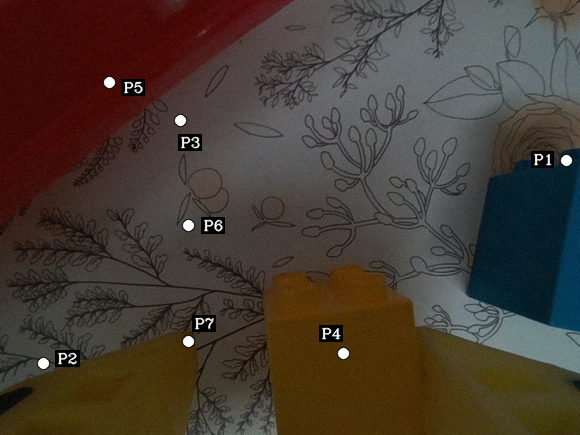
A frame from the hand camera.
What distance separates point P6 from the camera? 10.1 centimetres
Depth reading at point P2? 9.6 centimetres
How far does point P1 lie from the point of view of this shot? 8.9 centimetres
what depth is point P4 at 7.2 centimetres
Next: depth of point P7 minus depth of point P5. 2.4 centimetres
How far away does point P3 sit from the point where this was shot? 10.1 centimetres
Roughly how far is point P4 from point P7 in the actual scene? 4.1 centimetres
